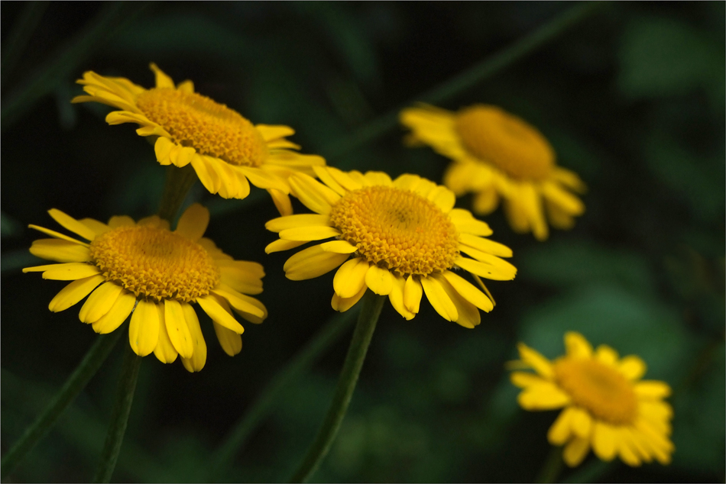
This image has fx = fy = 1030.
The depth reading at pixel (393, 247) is 12.3 centimeters.
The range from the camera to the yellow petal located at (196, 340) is 11.7 centimeters.
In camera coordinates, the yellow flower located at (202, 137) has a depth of 12.6 centimeters.
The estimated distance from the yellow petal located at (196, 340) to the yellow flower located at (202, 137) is 2.6 centimeters.
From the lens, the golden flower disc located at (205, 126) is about 12.7 centimeters away.
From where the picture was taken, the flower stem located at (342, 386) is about 12.3 centimeters away.
